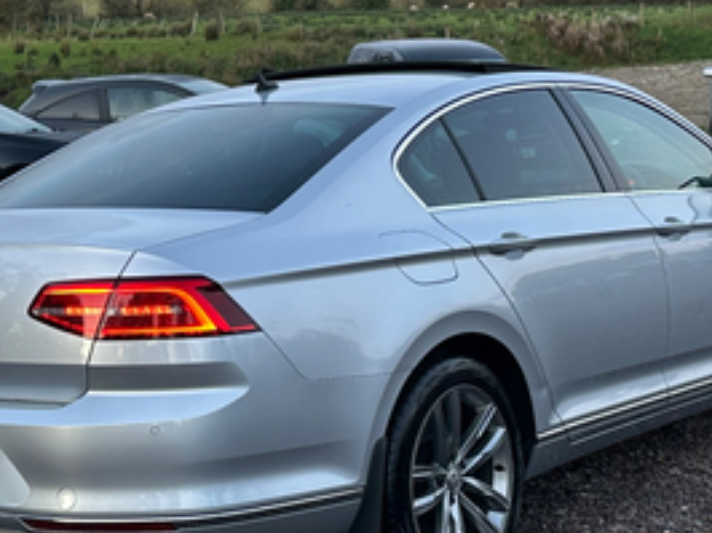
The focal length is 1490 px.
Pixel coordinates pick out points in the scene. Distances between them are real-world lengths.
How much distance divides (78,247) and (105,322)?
23 centimetres

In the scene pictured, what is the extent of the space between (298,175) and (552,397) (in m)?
1.09

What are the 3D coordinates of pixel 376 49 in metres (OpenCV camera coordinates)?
(0.26, -2.81, 19.24)

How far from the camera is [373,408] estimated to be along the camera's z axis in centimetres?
398

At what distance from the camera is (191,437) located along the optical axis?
3659 millimetres

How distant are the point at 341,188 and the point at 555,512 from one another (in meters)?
1.61

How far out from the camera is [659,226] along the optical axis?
5.22 meters

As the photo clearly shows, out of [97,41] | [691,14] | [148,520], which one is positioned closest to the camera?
[148,520]

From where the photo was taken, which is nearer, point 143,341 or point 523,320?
point 143,341

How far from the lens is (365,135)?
4.46 metres

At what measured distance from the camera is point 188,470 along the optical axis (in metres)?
3.68

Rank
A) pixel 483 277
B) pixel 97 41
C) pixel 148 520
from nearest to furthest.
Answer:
1. pixel 148 520
2. pixel 483 277
3. pixel 97 41

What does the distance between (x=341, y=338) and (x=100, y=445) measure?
2.23 ft

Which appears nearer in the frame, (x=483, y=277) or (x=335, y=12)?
(x=483, y=277)

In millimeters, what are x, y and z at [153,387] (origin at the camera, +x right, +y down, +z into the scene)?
(-495, 293, 3685)

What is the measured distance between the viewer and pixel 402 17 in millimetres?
56703

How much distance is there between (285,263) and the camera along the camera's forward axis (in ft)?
12.8

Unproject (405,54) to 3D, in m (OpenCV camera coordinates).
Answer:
(0.62, -2.63, 18.45)

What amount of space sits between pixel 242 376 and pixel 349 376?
34 cm

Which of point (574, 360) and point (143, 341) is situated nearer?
point (143, 341)

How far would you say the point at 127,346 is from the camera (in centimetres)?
369

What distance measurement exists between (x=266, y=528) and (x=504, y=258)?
3.84ft

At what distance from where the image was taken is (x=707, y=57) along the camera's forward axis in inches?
1722
